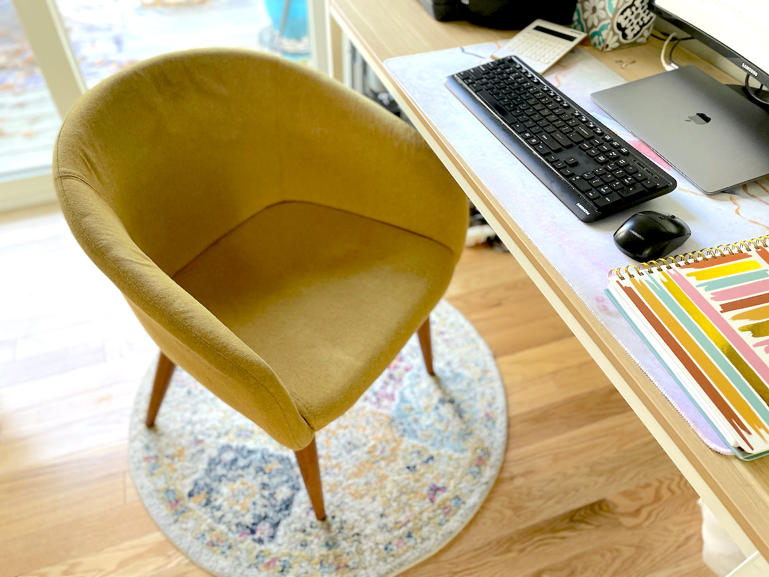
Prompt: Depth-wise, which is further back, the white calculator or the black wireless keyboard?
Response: The white calculator.

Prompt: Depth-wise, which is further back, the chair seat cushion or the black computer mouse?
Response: The chair seat cushion.

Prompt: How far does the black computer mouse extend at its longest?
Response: 0.3 ft.

